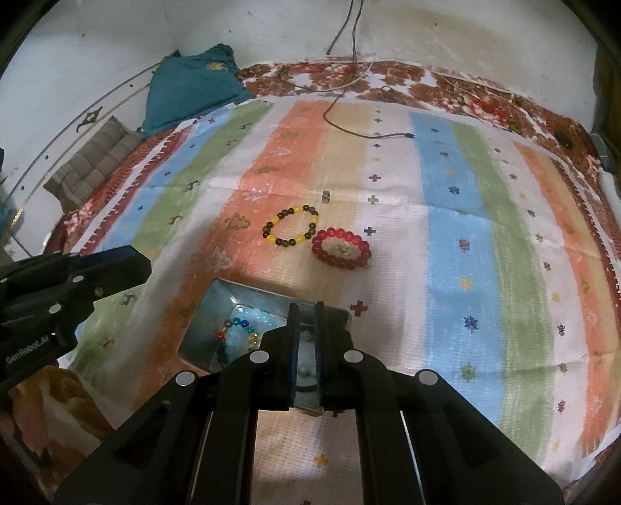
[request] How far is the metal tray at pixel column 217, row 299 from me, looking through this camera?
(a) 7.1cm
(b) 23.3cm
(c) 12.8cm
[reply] (b)
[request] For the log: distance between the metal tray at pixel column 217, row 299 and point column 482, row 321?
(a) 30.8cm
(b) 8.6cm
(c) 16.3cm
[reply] (a)
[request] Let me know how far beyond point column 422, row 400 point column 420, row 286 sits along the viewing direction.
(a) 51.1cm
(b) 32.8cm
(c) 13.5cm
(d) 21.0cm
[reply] (d)
